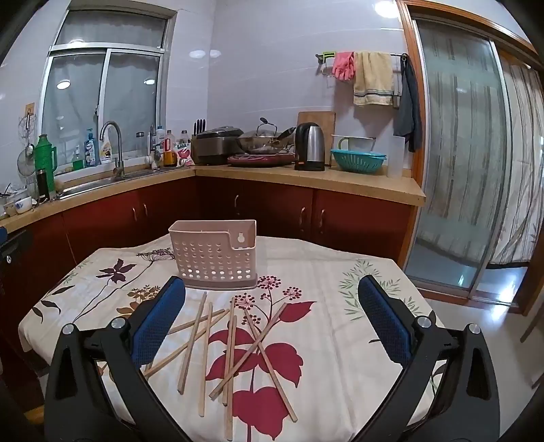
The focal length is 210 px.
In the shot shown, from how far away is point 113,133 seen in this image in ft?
3.603

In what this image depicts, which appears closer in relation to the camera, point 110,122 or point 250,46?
point 110,122

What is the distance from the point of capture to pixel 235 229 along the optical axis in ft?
1.540

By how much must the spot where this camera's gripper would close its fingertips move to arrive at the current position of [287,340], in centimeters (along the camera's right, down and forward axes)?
(2.5, 17.6, 19.4)

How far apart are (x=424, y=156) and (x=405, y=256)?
638mm

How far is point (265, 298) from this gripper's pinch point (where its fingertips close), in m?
0.332

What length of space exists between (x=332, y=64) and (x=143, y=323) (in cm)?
145.1

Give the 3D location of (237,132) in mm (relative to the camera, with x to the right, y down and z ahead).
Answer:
(-229, -565, 1280)

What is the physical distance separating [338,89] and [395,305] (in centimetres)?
137.2

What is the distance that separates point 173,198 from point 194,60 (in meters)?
1.401

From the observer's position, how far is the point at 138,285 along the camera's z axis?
433mm

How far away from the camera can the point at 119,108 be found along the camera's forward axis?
45.34 inches

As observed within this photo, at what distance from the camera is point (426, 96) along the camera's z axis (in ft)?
2.621

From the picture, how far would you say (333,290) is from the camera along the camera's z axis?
0.453 m

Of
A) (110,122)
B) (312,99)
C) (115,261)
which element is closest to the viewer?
(115,261)

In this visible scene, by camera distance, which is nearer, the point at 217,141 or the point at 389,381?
the point at 389,381

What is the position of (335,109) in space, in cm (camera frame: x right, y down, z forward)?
(39.6, -68.4, 114.6)

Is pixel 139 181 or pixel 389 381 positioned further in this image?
pixel 139 181

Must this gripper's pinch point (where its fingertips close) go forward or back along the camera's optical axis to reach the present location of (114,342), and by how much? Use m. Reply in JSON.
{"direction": "back", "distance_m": 0.080}

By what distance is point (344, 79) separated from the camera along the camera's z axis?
945mm

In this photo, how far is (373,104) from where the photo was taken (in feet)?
3.060

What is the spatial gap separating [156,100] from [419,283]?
262.7 cm

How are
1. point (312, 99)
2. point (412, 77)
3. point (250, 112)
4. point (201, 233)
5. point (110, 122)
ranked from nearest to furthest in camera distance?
1. point (201, 233)
2. point (412, 77)
3. point (110, 122)
4. point (312, 99)
5. point (250, 112)

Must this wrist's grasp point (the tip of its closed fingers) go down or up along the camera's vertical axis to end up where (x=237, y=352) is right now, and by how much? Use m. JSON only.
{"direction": "down", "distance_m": 0.185}

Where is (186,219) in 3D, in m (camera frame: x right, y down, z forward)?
(-0.502, 0.001, 1.154)

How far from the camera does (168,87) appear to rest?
4.348ft

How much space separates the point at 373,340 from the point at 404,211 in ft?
1.596
